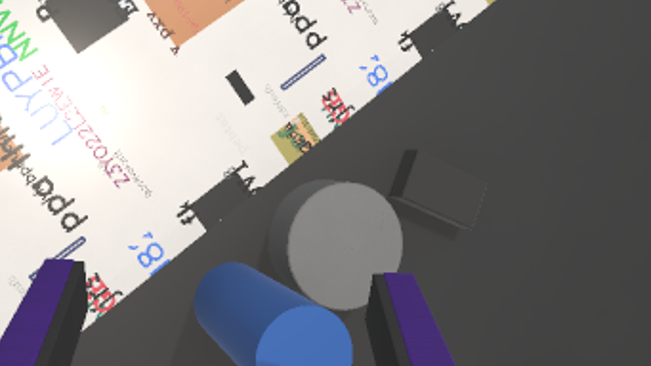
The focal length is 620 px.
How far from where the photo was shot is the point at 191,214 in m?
0.26

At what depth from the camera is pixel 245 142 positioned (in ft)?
0.88

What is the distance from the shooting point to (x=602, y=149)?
1.170 feet

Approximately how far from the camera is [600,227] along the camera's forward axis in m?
0.36

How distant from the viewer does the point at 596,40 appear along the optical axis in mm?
352

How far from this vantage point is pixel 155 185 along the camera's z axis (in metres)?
0.25

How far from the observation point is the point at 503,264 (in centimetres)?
33.2

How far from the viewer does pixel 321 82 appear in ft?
0.93

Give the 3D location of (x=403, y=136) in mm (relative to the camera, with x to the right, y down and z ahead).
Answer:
(35, -22, 303)

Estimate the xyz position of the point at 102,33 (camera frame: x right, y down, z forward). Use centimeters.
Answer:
(-9.0, -6.1, 23.8)
